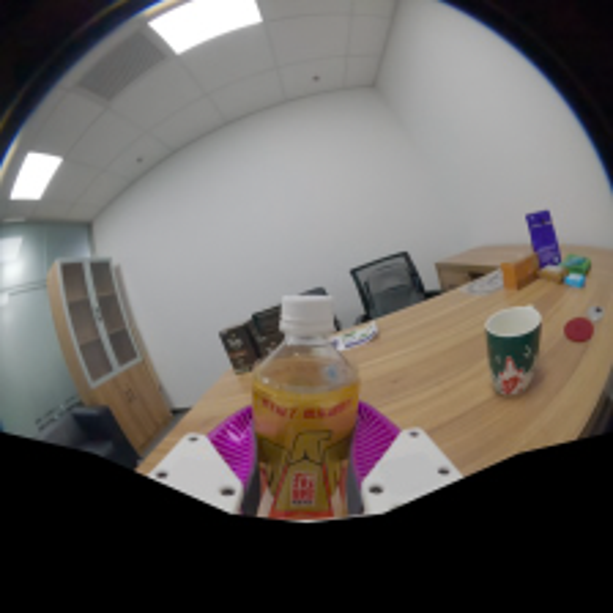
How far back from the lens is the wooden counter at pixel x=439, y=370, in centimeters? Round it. 34
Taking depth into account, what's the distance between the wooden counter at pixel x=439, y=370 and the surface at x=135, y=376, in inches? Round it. 95
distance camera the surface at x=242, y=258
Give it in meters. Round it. 1.77
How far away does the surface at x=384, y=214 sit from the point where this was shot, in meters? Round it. 1.66
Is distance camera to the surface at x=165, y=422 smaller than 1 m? no
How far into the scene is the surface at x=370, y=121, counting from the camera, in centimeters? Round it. 153
